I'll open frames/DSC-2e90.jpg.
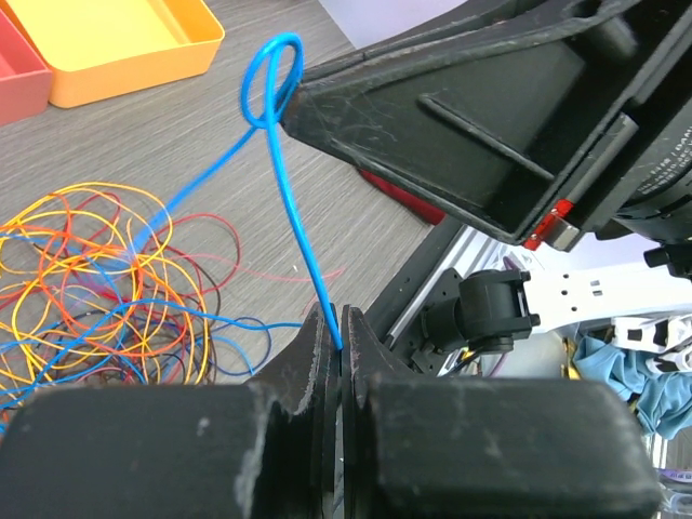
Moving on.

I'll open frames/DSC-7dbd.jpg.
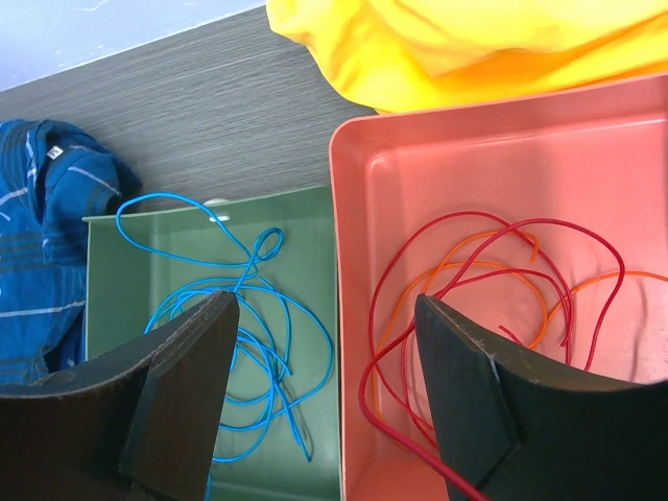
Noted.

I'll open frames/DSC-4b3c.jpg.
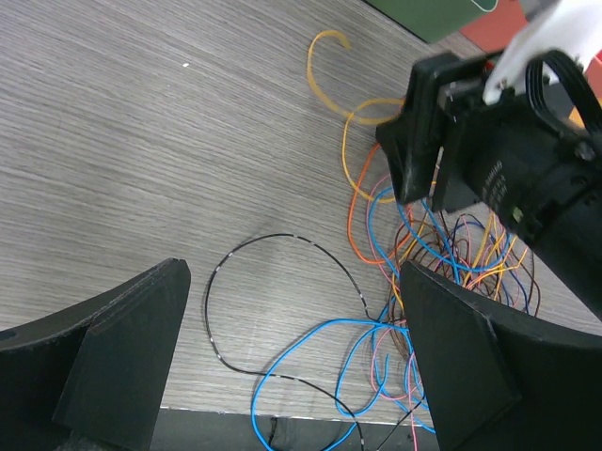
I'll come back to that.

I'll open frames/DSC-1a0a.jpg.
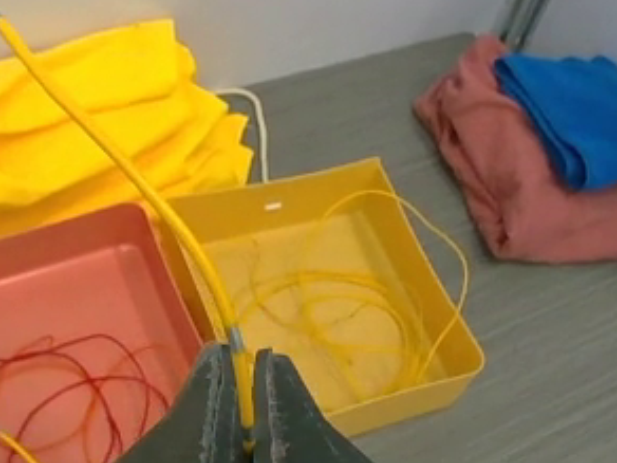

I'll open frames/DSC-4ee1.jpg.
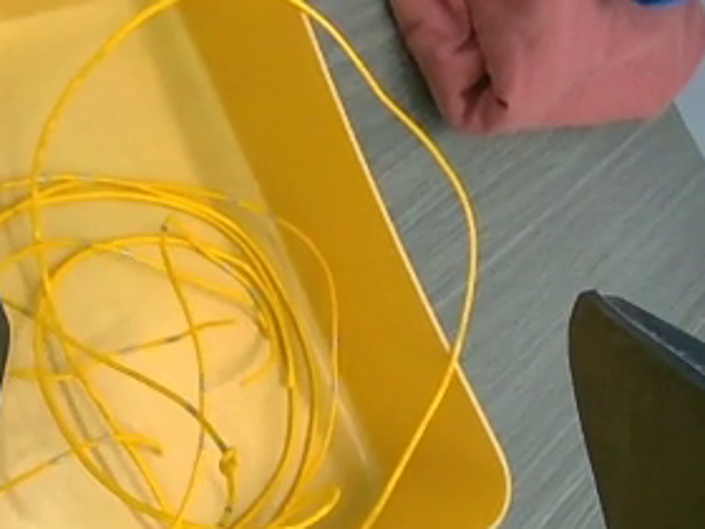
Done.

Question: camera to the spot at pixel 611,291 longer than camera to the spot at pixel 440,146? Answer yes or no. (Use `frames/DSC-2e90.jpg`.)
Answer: yes

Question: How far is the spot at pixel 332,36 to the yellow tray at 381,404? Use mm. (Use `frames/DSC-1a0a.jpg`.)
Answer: ~393mm

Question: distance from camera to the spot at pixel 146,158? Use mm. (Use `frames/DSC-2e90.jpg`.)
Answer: ~422mm

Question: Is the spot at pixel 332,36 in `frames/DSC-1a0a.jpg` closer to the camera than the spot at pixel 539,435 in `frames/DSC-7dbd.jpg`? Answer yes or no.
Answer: no

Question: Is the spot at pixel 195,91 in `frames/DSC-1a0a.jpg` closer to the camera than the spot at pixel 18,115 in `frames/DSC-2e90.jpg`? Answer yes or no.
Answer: no

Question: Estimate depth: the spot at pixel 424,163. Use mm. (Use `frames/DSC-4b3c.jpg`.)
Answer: ~226mm

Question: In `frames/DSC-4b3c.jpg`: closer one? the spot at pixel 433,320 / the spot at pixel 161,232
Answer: the spot at pixel 433,320

